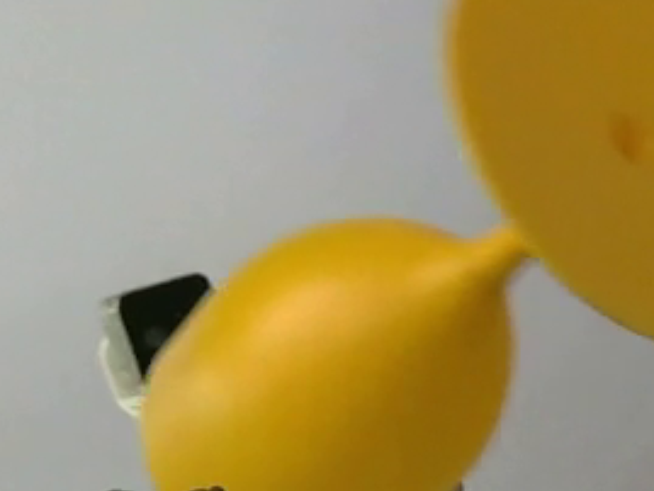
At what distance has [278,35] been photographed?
811 millimetres

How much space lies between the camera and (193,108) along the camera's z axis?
0.815 metres

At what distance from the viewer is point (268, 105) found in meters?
0.812

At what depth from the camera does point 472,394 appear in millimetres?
206

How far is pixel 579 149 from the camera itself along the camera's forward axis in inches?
5.44

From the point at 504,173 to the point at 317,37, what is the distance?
2.290ft

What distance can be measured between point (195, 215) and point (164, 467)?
0.574 meters

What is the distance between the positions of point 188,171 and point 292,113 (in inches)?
3.79

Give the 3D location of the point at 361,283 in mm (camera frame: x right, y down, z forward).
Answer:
(7, 8, 203)

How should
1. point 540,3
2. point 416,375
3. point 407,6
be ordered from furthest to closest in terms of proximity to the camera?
point 407,6
point 416,375
point 540,3

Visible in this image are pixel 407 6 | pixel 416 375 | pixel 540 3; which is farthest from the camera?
pixel 407 6

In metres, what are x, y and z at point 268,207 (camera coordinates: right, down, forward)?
(-0.045, -0.029, 0.813)

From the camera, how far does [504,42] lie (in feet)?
0.449

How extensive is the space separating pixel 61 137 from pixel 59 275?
0.359 ft

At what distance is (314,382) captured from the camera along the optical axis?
8.15 inches

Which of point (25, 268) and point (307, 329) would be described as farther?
point (25, 268)

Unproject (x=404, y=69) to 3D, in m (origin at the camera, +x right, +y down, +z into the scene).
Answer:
(0.065, -0.142, 0.806)

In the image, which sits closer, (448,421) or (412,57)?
(448,421)

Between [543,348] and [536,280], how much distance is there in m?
0.060

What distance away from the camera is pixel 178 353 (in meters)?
0.253

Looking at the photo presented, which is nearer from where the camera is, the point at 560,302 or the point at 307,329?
the point at 307,329

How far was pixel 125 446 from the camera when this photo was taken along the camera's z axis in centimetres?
81.8
